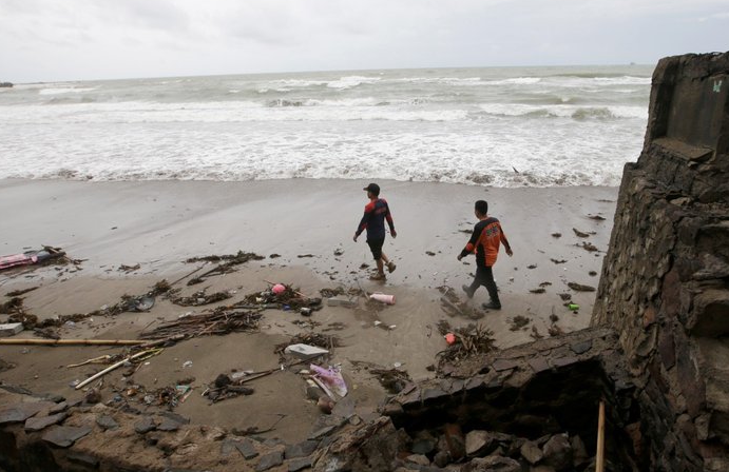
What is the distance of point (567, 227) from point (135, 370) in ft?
24.6

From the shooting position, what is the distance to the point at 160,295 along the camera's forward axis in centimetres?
754

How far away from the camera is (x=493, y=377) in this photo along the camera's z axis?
4.16 meters

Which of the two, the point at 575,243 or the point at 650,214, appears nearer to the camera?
the point at 650,214

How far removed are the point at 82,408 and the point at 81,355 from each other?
7.36 feet

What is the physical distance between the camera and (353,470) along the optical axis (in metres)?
2.69

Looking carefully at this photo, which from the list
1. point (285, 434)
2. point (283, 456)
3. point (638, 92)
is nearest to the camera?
point (283, 456)

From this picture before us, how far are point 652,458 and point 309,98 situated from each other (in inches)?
1186

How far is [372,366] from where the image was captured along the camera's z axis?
5552 mm

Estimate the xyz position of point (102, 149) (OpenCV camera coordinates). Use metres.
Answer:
(-9.21, -3.07, 17.88)

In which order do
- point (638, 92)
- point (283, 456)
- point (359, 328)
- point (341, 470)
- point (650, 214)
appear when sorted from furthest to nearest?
point (638, 92) → point (359, 328) → point (650, 214) → point (283, 456) → point (341, 470)

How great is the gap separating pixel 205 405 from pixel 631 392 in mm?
4097

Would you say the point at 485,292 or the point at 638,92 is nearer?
the point at 485,292

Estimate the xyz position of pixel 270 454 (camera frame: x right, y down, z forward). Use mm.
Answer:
(-635, 1506, 3288)

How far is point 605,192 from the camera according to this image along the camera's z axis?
10858 millimetres

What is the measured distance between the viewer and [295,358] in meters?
5.69

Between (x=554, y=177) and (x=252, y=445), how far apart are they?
1073 centimetres

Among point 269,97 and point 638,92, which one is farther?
point 269,97

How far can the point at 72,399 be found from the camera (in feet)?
17.1

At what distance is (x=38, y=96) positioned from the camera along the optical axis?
41842 millimetres

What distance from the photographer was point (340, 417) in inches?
167

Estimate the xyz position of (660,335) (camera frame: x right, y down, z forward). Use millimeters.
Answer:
(2271, 762, 3432)

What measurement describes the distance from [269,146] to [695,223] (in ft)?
49.5
